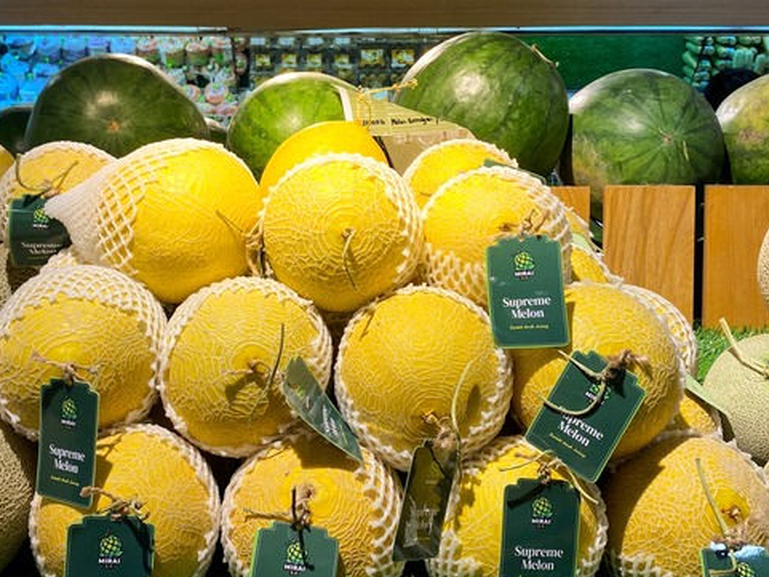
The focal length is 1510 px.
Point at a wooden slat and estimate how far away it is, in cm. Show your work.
Pixel: (737, 250)
Endpoints: (728, 322), (749, 186)
Apparent size = √((749 - 728)² + (322 - 186)²) = 138 px
Physical size ≈ 13.5 cm
Distance from the camera = focal length × physical size / apparent size = 1510 × 13.5 / 138 = 147.7 cm
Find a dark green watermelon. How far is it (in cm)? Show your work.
Pixel: (112, 106)
Endpoints: (34, 106), (197, 107)
Apparent size = √((197 - 34)² + (107 - 106)²) = 163 px
Physical size ≈ 16.9 cm
Distance from the camera = focal length × physical size / apparent size = 1510 × 16.9 / 163 = 156.6 cm
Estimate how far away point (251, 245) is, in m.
1.091
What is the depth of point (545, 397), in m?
1.045
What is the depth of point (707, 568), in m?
1.014
